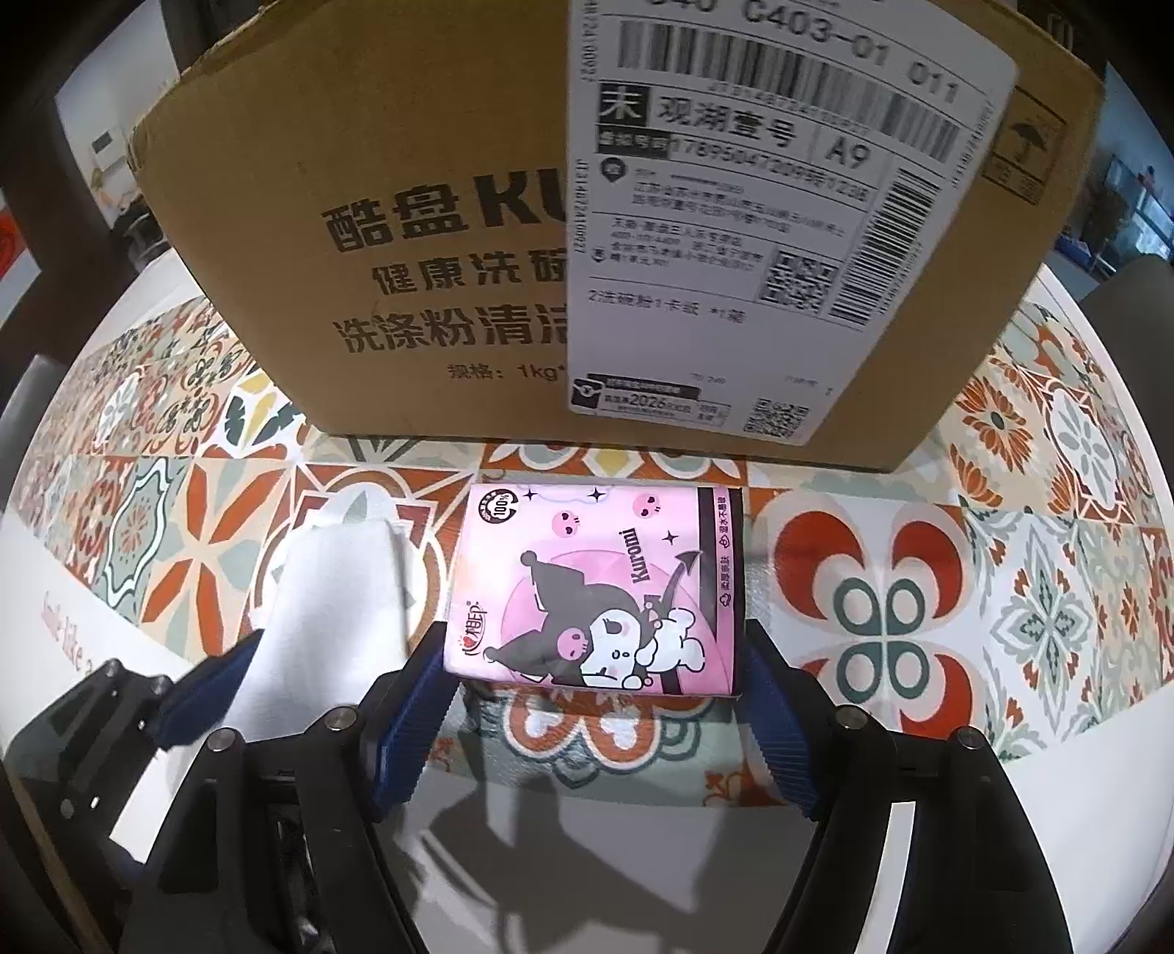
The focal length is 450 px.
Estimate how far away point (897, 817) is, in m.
0.09
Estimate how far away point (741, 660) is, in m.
0.09
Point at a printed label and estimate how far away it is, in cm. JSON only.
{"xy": [772, 166], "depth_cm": 5.7}
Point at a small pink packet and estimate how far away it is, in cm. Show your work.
Location: (577, 584)
Opposite edges: (453, 583), (742, 591)
Size in the image = sqrt((742 - 453)^2 + (591 - 583)^2) = 289 px
Physical size: about 6.7 cm
Distance = focal length * physical size / size in the image = 450 * 6.7 / 289 = 10.4 cm
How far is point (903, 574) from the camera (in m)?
0.12
